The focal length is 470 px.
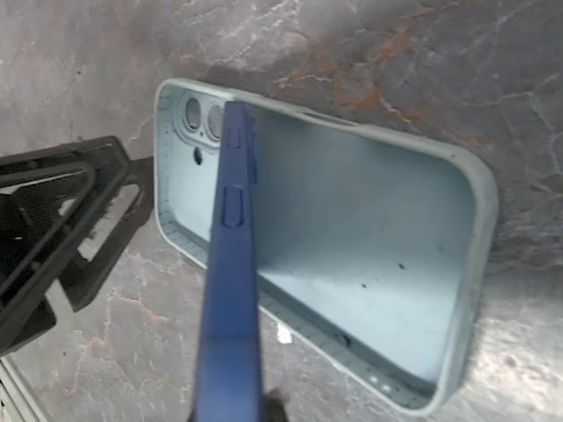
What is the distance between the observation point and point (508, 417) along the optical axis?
13.8 cm

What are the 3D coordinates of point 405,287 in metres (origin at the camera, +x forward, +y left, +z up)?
(0.149, -0.036, -0.020)

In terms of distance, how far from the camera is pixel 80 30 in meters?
0.285

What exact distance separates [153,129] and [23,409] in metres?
0.439

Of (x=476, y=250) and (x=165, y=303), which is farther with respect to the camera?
(x=165, y=303)

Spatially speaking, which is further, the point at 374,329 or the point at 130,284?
the point at 130,284

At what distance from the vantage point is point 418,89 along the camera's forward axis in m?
0.137

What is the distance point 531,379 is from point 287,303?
79 millimetres

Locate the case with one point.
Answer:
(367, 225)

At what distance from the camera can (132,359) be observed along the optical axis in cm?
30.2

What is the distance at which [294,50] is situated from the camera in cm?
16.5

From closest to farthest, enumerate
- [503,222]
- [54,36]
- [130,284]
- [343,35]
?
[503,222] < [343,35] < [130,284] < [54,36]

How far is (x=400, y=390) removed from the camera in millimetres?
154

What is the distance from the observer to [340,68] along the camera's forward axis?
154 millimetres

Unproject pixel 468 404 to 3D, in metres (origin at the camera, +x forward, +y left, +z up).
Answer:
(0.145, -0.051, -0.050)

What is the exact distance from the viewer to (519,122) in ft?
0.396

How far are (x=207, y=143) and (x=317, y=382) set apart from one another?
0.328ft

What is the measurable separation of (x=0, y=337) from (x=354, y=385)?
123 millimetres
